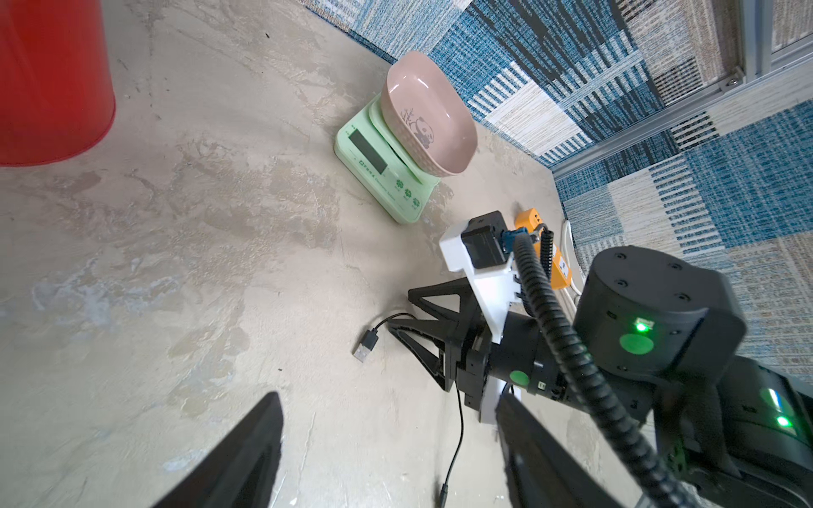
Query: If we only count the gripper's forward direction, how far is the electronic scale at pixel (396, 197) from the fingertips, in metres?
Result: 0.257 m
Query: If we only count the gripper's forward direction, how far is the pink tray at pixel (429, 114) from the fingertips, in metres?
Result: 0.347 m
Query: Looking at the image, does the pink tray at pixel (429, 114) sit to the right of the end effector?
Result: yes
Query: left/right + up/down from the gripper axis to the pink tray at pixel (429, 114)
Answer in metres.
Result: right by 0.048 m and up by 0.063 m
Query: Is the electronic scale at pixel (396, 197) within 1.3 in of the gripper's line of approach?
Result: yes
